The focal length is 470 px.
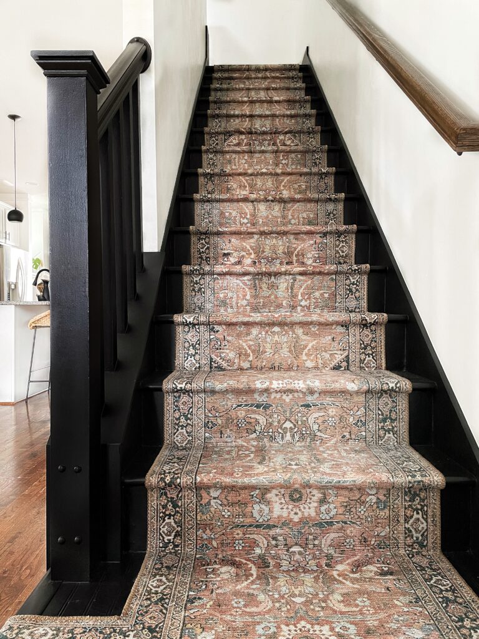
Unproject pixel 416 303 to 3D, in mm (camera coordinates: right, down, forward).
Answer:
(560, -50, 1485)

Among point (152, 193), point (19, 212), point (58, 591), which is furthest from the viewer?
point (19, 212)

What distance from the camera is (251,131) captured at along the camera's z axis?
9.12ft

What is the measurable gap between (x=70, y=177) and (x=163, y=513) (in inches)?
31.1

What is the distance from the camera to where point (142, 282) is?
63.1 inches

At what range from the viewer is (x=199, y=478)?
109cm

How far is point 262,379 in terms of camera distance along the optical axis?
1.36 m

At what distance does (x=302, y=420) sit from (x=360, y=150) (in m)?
1.38

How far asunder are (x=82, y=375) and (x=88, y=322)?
114mm

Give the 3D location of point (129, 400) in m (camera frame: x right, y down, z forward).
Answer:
(-0.28, 0.20, 1.18)

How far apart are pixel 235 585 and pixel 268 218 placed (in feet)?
5.29

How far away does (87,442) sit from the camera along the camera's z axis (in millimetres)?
995

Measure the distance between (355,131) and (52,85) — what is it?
158 centimetres

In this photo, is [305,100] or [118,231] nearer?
[118,231]

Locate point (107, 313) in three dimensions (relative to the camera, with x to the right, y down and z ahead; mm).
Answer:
(-346, -16, 1230)

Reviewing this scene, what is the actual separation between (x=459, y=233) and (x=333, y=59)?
195 cm

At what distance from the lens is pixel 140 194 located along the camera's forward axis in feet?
5.31

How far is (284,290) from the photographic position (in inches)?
70.3

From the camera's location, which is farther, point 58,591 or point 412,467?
point 412,467

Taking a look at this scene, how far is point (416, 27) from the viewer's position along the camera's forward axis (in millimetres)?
1455

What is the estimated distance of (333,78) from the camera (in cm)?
267

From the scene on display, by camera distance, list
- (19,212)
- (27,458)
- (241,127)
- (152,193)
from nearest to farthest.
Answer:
(152,193) → (27,458) → (241,127) → (19,212)

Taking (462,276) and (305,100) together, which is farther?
(305,100)
